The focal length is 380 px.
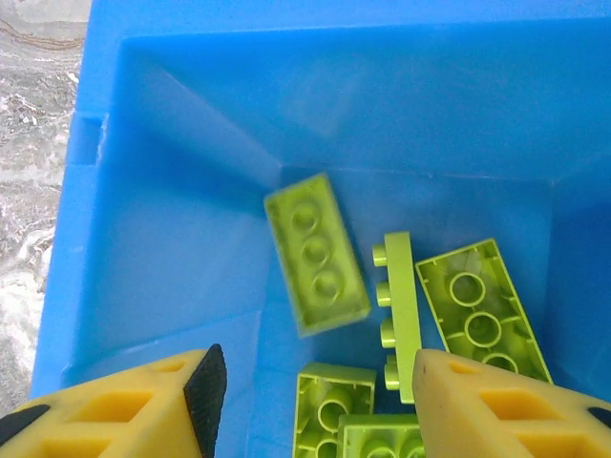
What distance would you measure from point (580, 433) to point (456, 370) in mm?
25

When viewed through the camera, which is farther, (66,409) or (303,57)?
(303,57)

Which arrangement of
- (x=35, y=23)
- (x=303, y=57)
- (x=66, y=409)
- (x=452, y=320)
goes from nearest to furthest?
(x=66, y=409), (x=303, y=57), (x=452, y=320), (x=35, y=23)

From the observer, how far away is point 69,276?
86 millimetres

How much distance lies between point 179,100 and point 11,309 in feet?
0.698

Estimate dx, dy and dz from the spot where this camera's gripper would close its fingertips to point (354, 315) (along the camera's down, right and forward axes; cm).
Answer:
(0.1, 1.8, 6.6)

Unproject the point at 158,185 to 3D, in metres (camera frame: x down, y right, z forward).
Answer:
(-0.012, -0.043, 0.106)

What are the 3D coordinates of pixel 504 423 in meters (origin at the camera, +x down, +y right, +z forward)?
(0.030, 0.030, 0.058)

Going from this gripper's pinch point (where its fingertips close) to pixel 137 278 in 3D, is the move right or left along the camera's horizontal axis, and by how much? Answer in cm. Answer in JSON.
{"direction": "left", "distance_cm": 4.8}

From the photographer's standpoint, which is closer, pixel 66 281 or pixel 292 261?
pixel 66 281

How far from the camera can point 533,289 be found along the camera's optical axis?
0.154m

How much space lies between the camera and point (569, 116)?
99mm

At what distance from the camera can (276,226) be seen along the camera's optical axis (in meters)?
0.169

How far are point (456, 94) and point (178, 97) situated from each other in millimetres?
77

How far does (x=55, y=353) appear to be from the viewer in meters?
0.085

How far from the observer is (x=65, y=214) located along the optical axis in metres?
0.088

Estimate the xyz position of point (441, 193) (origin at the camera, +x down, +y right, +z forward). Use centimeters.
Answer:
(-1.6, 5.9, 16.8)

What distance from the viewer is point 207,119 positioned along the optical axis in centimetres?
12.1

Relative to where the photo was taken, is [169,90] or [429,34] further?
[169,90]

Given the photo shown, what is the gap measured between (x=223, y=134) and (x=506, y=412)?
11.3cm

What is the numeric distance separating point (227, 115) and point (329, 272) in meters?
0.078

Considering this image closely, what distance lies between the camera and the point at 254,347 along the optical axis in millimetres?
183

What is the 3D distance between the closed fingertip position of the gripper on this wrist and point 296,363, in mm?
92

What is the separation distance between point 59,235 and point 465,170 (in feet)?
0.472

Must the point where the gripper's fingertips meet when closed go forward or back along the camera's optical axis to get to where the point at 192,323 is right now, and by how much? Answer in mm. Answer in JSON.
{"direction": "forward", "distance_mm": 37}

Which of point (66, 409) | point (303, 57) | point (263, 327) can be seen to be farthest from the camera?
point (263, 327)

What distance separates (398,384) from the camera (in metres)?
0.138
